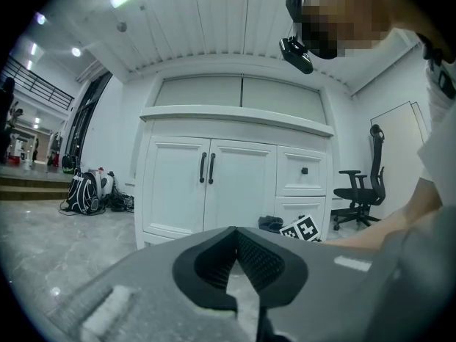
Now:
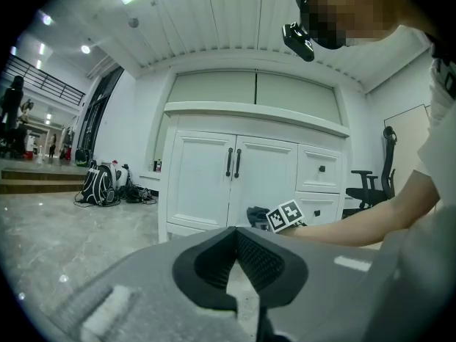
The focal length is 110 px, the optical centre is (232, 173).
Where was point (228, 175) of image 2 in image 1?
[201, 181]
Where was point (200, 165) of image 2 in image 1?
[173, 171]
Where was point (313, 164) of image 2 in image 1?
[295, 166]
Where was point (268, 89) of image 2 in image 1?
[253, 93]
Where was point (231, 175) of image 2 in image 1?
[205, 181]
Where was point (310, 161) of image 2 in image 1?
[290, 163]
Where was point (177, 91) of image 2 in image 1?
[163, 96]
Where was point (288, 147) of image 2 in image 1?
[266, 149]
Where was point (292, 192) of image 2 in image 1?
[272, 197]
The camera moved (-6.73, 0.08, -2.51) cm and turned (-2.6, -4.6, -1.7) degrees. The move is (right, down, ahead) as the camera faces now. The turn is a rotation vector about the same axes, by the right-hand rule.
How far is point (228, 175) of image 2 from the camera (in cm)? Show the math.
In image 1: (201, 181)
Lens distortion: small
Corrected for the turn = (201, 181) rotated by (2.6, 4.6, 1.7) degrees = (210, 175)
Shift in x = 210 − 228 = -18 px
Pixels from centre = 210 − 232 = -22 px
Depth = (focal length × move right − pixels from centre × move ahead) ÷ shift = (110 × (-6.73) − (-22) × (-2.51)) ÷ (-18) = (-740.3 − 55.22) ÷ (-18) = -795.52 ÷ (-18) = 44.2 cm
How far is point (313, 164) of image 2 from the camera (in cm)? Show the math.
In image 1: (295, 166)
Lens distortion: too large to triangulate
Depth ≈ 44.6 cm
